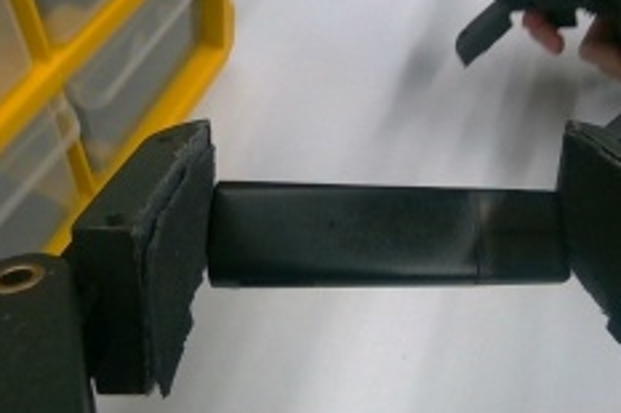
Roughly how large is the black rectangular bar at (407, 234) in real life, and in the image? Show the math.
Physical size ≈ 5.2 cm
Endpoints: (209, 234), (563, 234)
Apparent size = 563 - 209 = 354 px
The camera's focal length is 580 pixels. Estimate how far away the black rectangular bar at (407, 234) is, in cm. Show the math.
Depth = focal length × physical size / apparent size = 580 × 5.2 / 354 = 8.5 cm
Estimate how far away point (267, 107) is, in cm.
37.0
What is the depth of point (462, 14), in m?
0.454
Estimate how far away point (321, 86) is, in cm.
38.8
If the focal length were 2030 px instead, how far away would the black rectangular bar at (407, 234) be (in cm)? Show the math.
Depth = focal length × physical size / apparent size = 2030 × 5.2 / 354 = 29.8 cm
